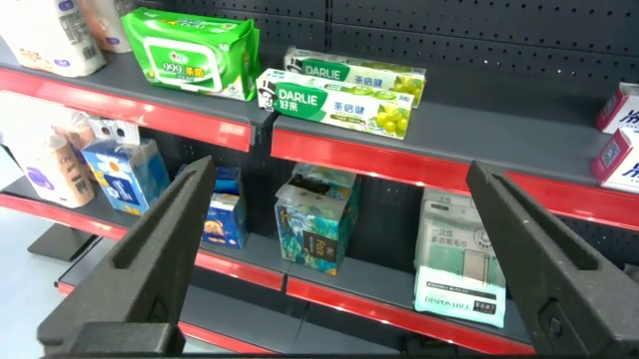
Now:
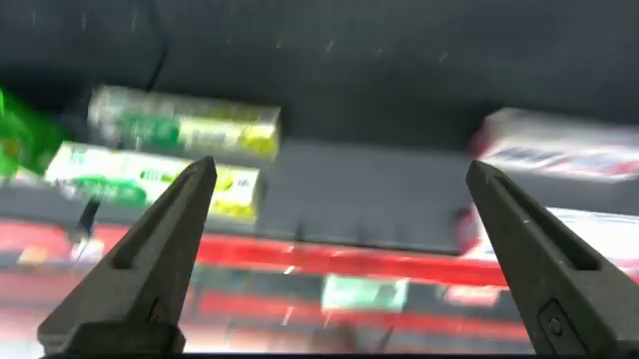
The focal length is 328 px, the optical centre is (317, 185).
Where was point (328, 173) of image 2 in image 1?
[462, 123]
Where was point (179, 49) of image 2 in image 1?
[334, 51]
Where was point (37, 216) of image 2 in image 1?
[234, 115]
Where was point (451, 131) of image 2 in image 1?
[567, 113]
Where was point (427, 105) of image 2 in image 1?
[541, 97]
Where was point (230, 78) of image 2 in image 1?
hidden
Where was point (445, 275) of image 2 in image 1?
[583, 203]
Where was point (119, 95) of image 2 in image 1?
[304, 53]
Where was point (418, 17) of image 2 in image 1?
[533, 31]
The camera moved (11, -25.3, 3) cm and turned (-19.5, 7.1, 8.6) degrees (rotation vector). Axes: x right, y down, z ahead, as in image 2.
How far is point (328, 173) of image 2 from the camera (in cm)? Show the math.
Match in image 1: (462, 123)
Lens distortion: small
Corrected for the turn = (462, 123) rotated by (19.5, -7.1, -8.6) degrees = (412, -21)
Shift in y = -21 - 173 = -194 px
Pixels from centre = -21 - 185 = -206 px
Depth = (focal length · move down - pixels from centre · move ahead) / shift = (328 · (-25.3) - (-206) · 3) / (-194) = (-8298.4 - (-618)) / (-194) = -7680.4 / (-194) = 39.6 cm
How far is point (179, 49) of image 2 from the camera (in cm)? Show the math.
Match in image 1: (334, 51)
Lens distortion: small
Corrected for the turn = (334, 51) rotated by (19.5, -7.1, -8.6) degrees = (257, -106)
Shift in y = -106 - 49 = -155 px
Pixels from centre = -106 - 185 = -291 px
Depth = (focal length · move down - pixels from centre · move ahead) / shift = (328 · (-25.3) - (-291) · 3) / (-155) = (-8298.4 - (-873)) / (-155) = -7425.4 / (-155) = 47.9 cm
